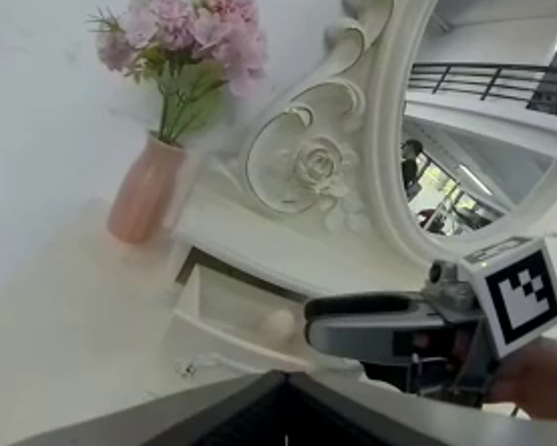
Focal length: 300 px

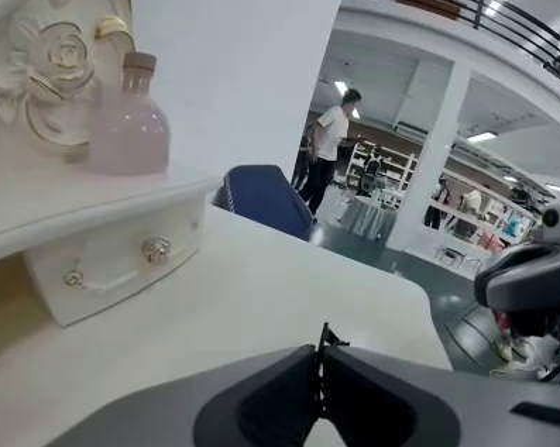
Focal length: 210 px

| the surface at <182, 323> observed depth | 157 mm |
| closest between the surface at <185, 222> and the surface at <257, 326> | the surface at <257, 326> |
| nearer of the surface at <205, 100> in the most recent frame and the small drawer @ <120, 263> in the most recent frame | the small drawer @ <120, 263> in the most recent frame |
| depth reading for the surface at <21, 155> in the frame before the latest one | 339 mm |
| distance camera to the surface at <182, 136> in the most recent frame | 349 mm |
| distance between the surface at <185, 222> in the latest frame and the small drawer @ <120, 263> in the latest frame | 73 mm |
